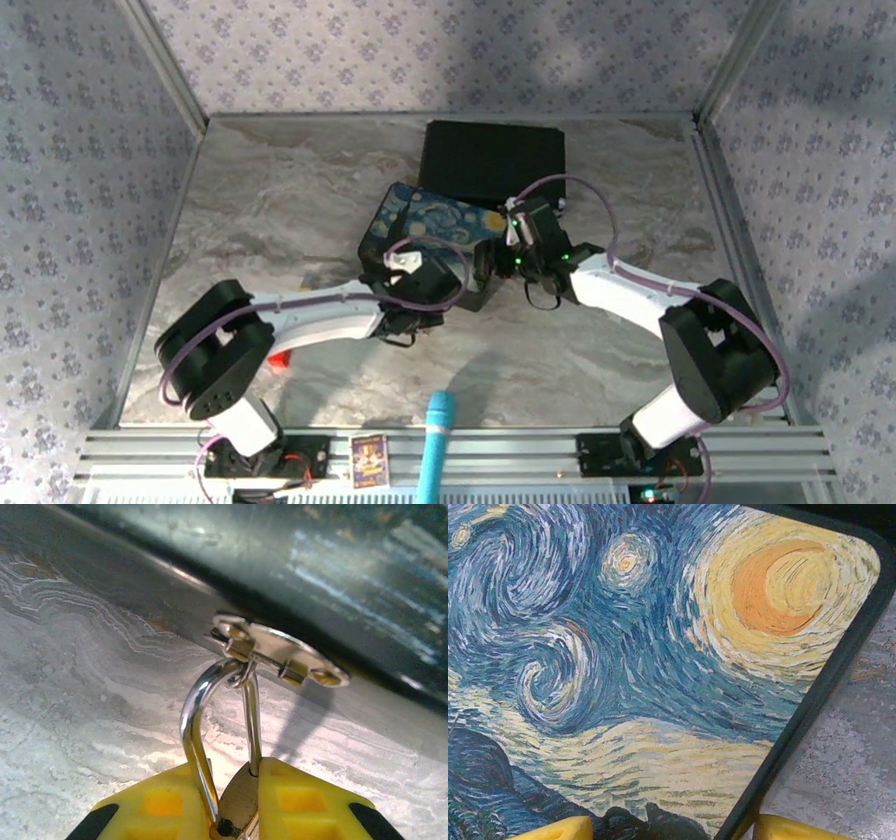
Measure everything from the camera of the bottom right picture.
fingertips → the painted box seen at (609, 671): 0.050 meters.
